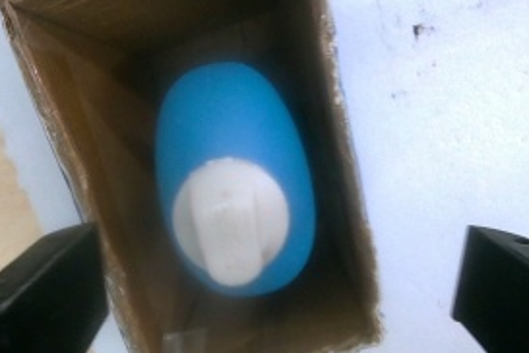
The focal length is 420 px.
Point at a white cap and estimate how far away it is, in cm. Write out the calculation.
Position in the image: (231, 225)
Edges: (186, 178), (274, 256)
Apparent size = sqrt((274 - 186)^2 + (256 - 178)^2) = 118 px
Physical size ≈ 3.2 cm
Distance from the camera = focal length * physical size / apparent size = 420 * 3.2 / 118 = 11.4 cm
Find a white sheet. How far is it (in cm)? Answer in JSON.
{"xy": [506, 115], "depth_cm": 28.3}
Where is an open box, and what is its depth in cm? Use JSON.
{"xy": [355, 239], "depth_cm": 15.4}
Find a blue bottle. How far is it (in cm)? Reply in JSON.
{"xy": [235, 123], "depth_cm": 13.1}
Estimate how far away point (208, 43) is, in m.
0.28
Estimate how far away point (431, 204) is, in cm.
30.1
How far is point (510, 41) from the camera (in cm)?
27.1
